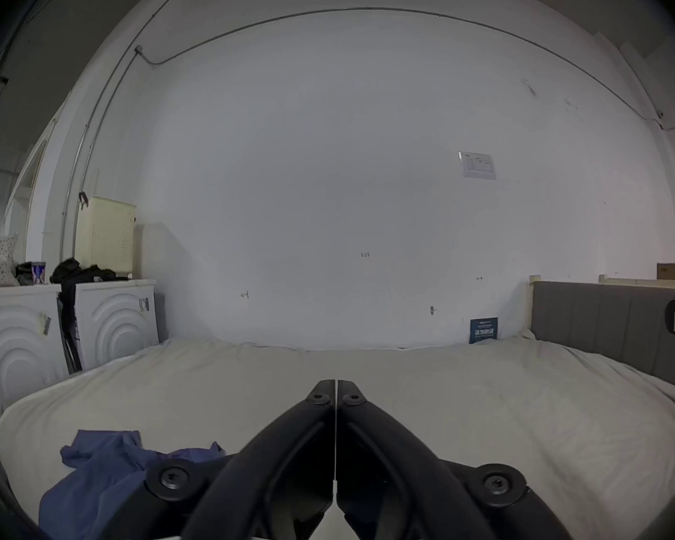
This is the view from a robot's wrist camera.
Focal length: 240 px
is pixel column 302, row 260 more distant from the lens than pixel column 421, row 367 yes
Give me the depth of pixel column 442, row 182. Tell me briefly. Maybe 1124 mm.
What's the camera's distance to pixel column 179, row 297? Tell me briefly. It's about 1265 mm away.
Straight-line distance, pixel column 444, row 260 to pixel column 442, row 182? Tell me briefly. Close to 423 mm.
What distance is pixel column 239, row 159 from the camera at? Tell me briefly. That's 1233 mm.
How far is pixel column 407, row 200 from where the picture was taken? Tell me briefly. 1142 mm, roughly.
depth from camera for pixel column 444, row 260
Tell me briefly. Depth: 1118 mm.
